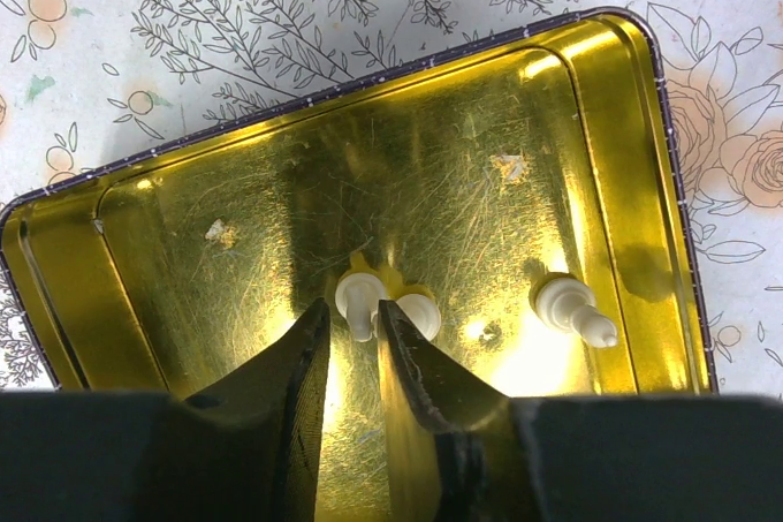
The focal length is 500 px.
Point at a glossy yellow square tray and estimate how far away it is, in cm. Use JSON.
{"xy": [472, 169], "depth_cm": 16.8}
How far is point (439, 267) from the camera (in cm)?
17.6
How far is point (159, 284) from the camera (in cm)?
18.0
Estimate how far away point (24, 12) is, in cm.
16.6
